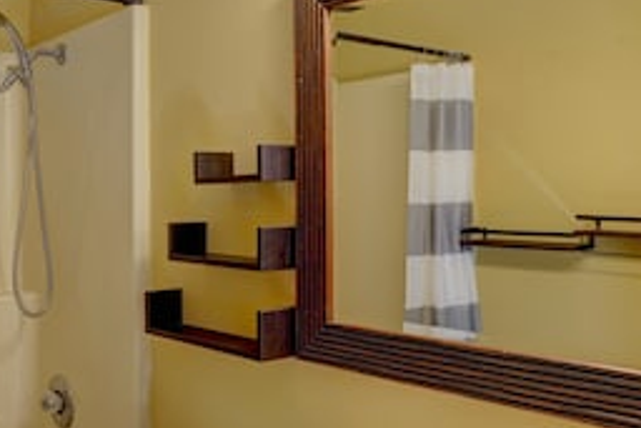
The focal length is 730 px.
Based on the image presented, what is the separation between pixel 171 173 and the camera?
6.29ft

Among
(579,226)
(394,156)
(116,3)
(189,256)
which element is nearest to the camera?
(579,226)

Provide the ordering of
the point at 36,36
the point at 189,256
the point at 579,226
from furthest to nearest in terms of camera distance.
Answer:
the point at 36,36, the point at 189,256, the point at 579,226

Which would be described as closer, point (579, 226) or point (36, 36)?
point (579, 226)

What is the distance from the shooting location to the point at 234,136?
68.0 inches

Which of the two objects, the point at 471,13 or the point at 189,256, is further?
the point at 189,256

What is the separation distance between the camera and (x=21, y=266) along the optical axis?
2407 mm

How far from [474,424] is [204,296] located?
0.76m

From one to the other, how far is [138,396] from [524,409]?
3.62 feet

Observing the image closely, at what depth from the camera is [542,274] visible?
1223mm

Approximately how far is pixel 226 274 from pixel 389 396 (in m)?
0.53

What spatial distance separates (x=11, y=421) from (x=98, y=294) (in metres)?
0.59

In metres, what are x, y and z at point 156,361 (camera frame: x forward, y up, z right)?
(1.95, -0.41, -0.46)

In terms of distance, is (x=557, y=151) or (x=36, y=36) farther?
(x=36, y=36)

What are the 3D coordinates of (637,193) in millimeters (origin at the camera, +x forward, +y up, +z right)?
(1142, 27, 425)

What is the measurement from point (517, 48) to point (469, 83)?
96 millimetres

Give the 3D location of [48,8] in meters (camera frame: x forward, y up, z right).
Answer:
(2.42, 0.72, -0.95)

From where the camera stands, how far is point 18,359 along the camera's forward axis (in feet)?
7.47

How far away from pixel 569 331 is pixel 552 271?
9 centimetres

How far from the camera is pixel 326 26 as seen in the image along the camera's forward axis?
1.49 m

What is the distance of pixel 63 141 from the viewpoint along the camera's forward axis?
88.4 inches

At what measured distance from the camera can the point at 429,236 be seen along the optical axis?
1.36 meters

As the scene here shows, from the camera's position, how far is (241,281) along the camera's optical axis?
1.71m
